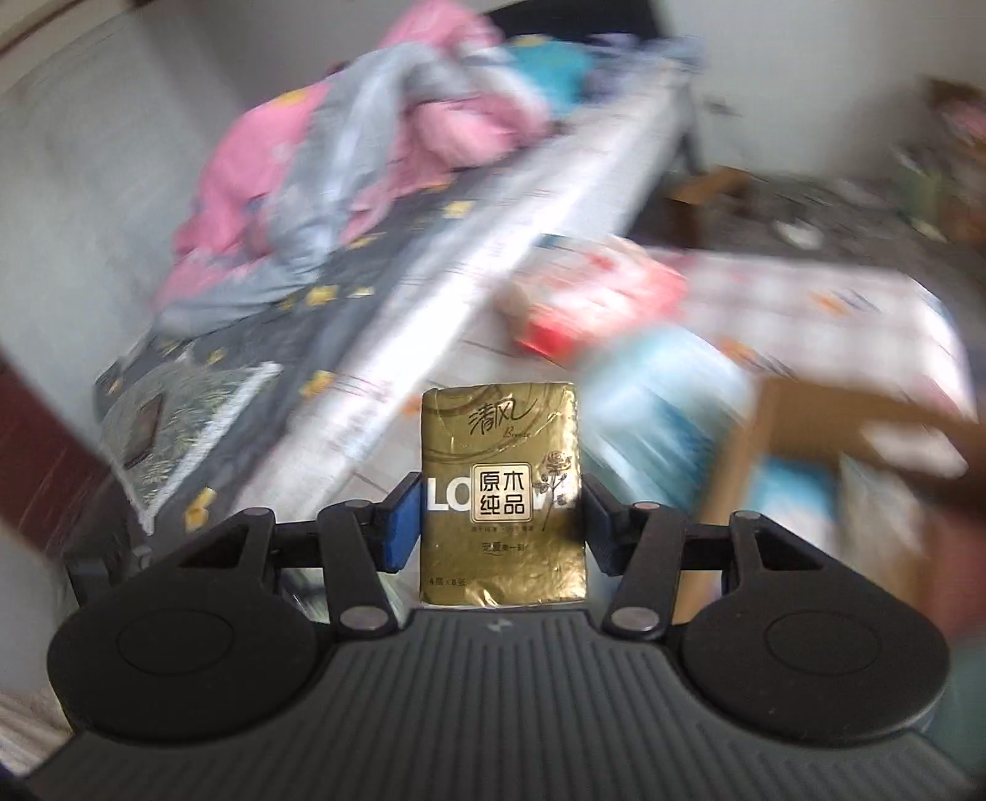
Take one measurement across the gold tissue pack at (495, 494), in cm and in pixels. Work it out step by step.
Actual size ≈ 3.9 cm
Edges: (426, 498), (580, 491)
Size in pixels = √((580 − 426)² + (498 − 491)²) = 154 px
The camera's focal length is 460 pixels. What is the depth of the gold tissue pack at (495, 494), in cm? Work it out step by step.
Distance = focal length × actual size / size in pixels = 460 × 3.9 / 154 = 11.6 cm
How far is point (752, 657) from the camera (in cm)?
4.6
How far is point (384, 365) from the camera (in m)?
0.534
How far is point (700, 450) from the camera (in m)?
0.267
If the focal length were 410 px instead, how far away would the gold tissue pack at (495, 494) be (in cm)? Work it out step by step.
Distance = focal length × actual size / size in pixels = 410 × 3.9 / 154 = 10.4 cm
